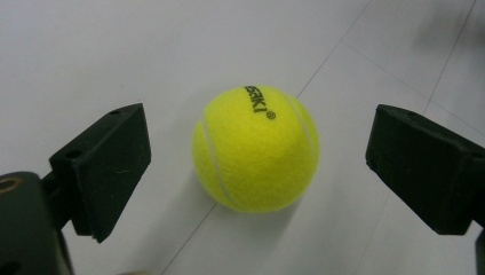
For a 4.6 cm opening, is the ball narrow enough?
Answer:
no
